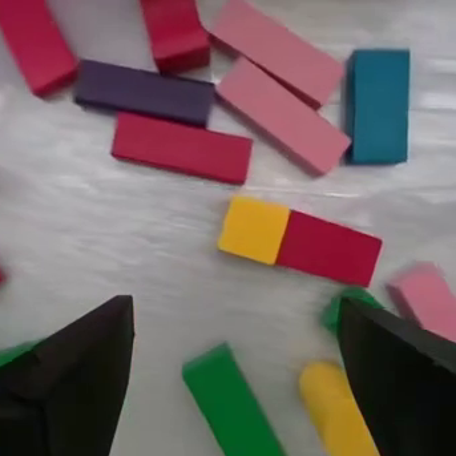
Q1. Please report the left/right offset of the small yellow block at (x=258, y=218) from the gripper. Round it.
A1. Approximately 0.02 m right.

Q2. Sideways distance, fingertips to the pink block at (x=307, y=138)? Round it.
A2. From here, 0.05 m right.

Q3. What's the vertical misalignment between the gripper heading and the green block at (x=213, y=378), seen in the wrist cam? Round it.
A3. Move 0.10 m down.

Q4. After a 0.3 m push forward along its pointing axis, is the end effector still shy of the green block at (x=213, y=378)?
A4. no

Q5. Compute the distance along the gripper's forward axis from the finger tips to the pink block at (x=307, y=138). Round it.
A5. Around 0.14 m forward.

Q6. If I want the fingers aimed exactly at the red block at (x=166, y=145), how do I shift them without going forward? Round it.
A6. Go 0.03 m left and 0.02 m up.

